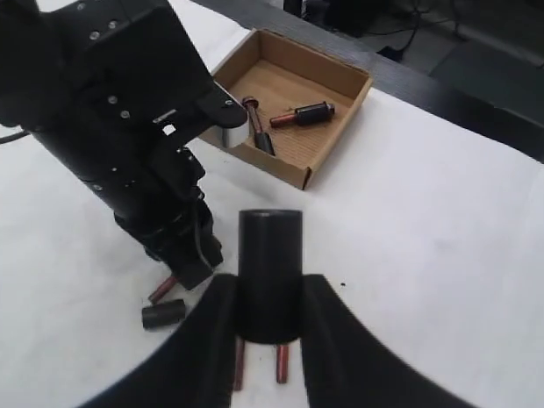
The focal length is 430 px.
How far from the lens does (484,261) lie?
41.4 cm

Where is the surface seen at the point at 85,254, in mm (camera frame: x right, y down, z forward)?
(-165, 45, 387)

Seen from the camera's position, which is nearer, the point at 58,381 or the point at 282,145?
the point at 58,381

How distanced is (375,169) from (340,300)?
0.38 meters

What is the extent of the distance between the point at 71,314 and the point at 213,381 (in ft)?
1.08

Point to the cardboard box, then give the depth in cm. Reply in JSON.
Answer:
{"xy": [279, 83], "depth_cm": 51.6}

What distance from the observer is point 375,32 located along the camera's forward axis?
1.73m

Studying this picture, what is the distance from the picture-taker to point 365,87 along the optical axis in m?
0.47

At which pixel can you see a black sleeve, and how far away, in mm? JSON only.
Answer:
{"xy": [270, 250], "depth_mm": 114}

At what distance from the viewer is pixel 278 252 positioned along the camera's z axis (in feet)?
0.38

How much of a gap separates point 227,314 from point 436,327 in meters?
0.33

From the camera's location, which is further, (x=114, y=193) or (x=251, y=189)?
(x=251, y=189)

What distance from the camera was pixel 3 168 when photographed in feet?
1.40

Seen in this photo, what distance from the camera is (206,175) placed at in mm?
441

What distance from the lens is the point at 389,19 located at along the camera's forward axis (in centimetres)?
177.0

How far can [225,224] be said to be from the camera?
0.41 metres

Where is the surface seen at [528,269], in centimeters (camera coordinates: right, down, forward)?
(24.1, 6.1, 41.2)

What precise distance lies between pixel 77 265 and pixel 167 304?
92 millimetres

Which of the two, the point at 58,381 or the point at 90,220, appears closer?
the point at 58,381
